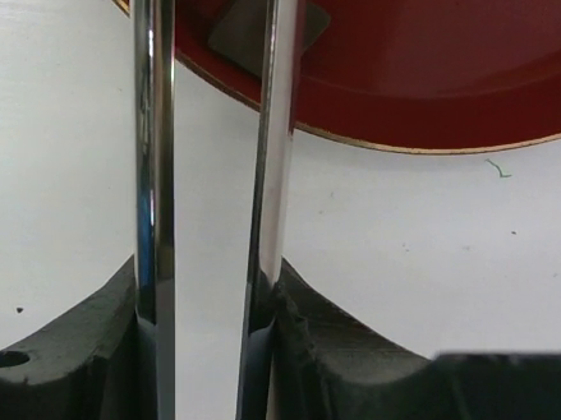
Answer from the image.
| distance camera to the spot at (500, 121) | 8.1 in |
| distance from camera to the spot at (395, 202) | 9.4 in |
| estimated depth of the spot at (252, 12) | 6.2 in |
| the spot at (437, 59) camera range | 7.9 in |
